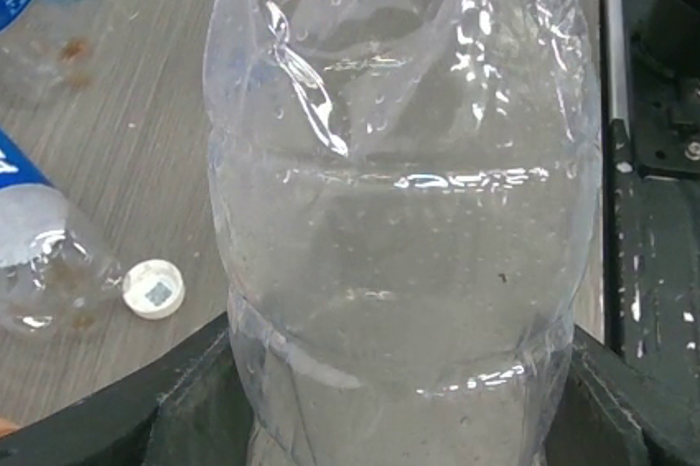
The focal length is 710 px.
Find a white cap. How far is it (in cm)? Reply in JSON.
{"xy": [155, 290], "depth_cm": 37.7}
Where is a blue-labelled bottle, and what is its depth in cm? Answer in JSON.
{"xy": [38, 265], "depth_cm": 32.2}
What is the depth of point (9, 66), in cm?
41.2
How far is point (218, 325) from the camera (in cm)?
13.1
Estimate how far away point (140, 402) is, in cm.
9.3
